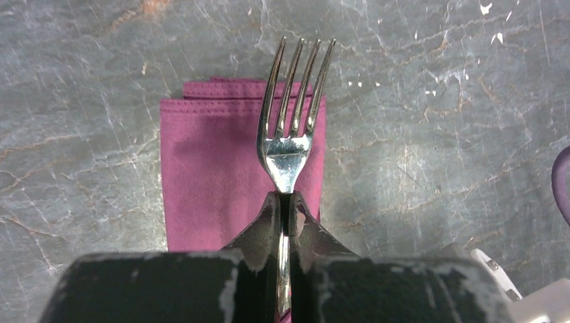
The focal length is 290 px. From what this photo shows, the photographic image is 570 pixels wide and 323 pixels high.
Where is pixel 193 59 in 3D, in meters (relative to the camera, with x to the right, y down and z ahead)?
(-0.057, -0.061, 0.172)

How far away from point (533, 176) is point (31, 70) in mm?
364

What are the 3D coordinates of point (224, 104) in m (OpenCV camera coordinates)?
(-0.038, -0.034, 0.170)

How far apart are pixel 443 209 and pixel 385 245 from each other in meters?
0.06

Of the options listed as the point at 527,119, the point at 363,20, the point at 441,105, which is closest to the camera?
the point at 363,20

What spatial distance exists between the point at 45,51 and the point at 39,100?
2.6 cm

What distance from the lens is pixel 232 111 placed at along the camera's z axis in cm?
17.1

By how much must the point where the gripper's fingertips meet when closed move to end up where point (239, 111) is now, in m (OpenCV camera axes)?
(-0.028, -0.049, 0.023)

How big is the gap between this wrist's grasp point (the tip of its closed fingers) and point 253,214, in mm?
44

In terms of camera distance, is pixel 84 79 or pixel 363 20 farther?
pixel 363 20

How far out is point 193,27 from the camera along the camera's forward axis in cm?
17.0

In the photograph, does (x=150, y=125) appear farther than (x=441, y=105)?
No

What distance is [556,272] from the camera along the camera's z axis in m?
0.27

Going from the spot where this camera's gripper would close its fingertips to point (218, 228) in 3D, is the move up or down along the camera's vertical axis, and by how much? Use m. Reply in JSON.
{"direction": "down", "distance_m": 0.022}

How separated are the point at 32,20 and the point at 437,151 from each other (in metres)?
0.27

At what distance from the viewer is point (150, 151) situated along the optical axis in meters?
0.17

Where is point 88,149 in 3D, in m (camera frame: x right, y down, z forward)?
(-0.115, -0.007, 0.164)

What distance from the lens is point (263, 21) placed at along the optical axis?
0.18 metres

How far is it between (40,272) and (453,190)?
0.28m

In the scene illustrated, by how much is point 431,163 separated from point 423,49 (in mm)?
84

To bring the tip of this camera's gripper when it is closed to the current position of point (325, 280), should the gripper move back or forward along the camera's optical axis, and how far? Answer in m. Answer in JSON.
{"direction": "back", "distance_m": 0.117}

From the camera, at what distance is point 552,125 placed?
9.63 inches

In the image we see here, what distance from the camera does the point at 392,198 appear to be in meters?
0.21

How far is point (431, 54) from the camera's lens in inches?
8.25

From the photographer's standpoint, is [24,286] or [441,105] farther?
[441,105]

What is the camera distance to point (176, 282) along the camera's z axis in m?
0.03

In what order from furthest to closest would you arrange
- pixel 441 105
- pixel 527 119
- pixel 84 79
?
pixel 527 119
pixel 441 105
pixel 84 79
